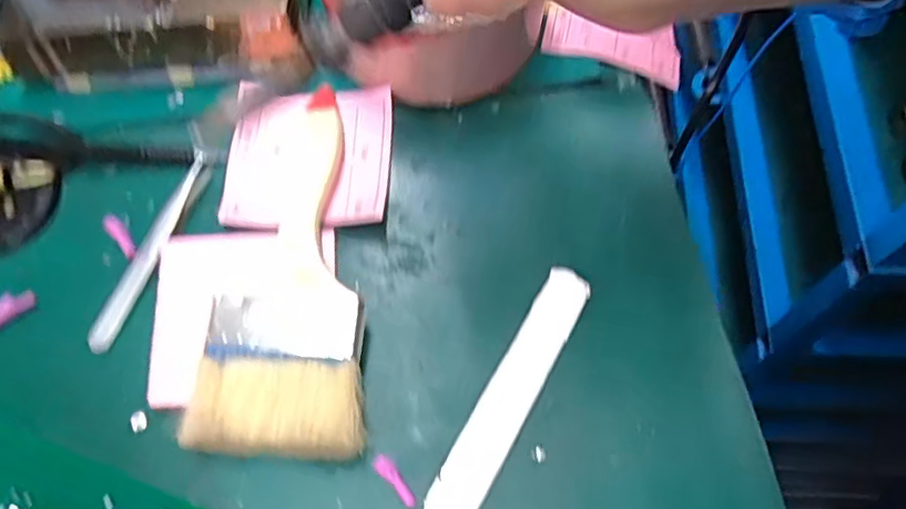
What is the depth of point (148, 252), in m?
0.323
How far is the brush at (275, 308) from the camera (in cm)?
31.0
